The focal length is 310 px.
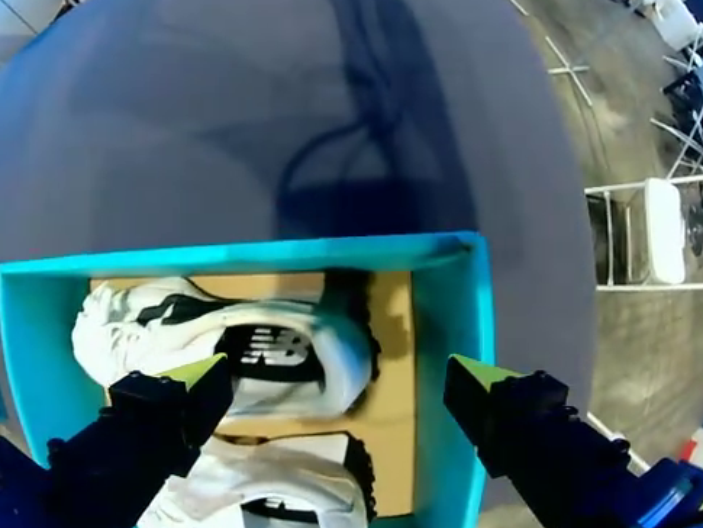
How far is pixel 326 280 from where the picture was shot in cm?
26.9

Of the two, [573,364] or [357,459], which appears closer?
[357,459]

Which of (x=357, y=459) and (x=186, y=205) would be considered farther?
(x=186, y=205)

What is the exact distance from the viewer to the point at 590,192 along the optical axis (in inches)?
40.38

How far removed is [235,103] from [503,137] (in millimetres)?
297

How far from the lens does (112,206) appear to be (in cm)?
27.1

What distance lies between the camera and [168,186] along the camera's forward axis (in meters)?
0.274

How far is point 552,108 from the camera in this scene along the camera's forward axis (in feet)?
0.965

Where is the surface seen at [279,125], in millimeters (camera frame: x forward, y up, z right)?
(281, 139, -73)

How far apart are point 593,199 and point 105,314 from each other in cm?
164.6

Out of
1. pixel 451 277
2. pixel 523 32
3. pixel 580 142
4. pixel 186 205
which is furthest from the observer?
pixel 580 142

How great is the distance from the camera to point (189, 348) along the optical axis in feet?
0.533

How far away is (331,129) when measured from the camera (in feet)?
0.926

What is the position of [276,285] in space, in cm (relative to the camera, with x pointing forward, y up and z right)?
(26.8, -1.9, -6.7)

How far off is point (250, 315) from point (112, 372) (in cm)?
14.7

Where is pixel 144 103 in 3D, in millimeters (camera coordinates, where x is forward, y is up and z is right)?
(278, 196, -258)

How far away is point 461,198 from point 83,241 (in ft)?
1.439

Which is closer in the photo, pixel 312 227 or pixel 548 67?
pixel 312 227

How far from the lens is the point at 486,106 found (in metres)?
0.289

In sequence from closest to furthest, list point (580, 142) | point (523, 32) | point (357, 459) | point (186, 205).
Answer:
point (357, 459) → point (186, 205) → point (523, 32) → point (580, 142)

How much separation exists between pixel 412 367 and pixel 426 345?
1.78 inches

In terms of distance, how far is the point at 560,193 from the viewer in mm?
288

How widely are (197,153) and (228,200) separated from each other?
6.8 cm
